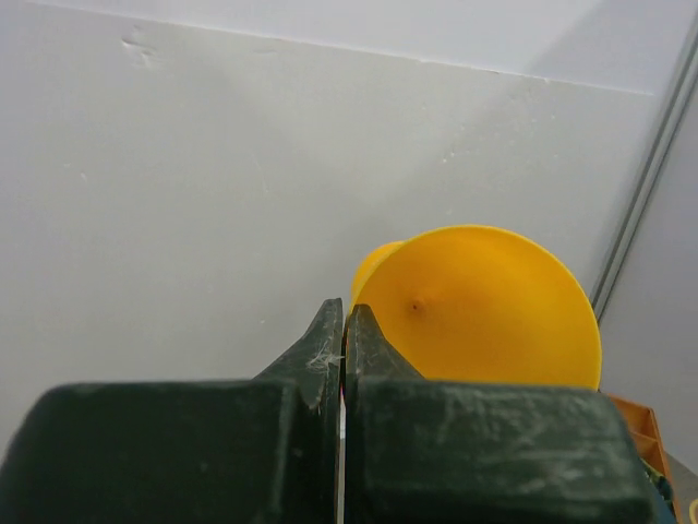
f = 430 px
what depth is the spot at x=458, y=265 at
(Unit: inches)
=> 6.3
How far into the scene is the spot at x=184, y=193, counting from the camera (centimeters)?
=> 47.8
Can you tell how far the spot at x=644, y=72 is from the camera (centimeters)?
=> 69.2
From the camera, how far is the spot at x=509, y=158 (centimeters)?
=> 65.2
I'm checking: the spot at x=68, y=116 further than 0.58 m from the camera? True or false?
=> False.
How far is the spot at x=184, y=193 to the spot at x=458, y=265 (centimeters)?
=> 39.8
